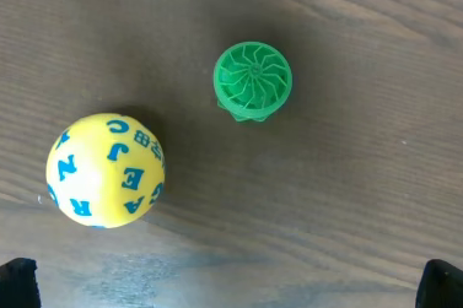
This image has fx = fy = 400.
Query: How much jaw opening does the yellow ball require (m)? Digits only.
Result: 0.061
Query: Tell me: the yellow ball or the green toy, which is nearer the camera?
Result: yellow ball
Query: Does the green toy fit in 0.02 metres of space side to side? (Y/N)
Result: N
